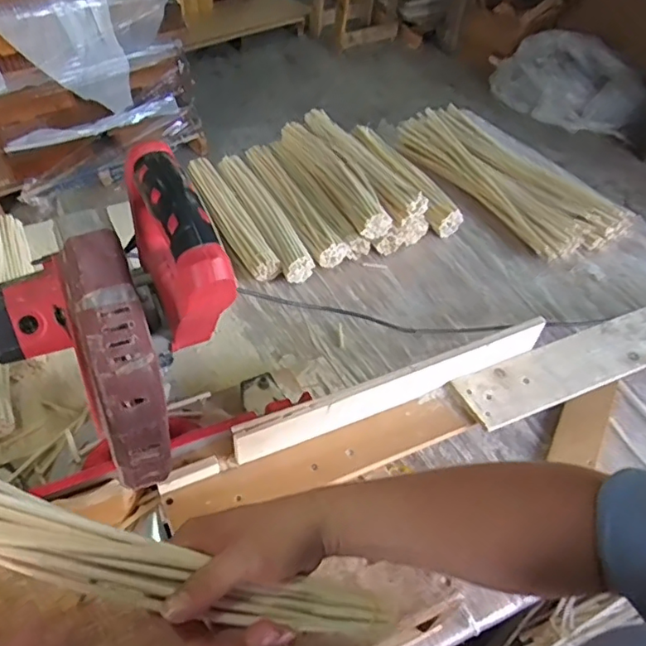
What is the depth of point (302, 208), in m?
1.153
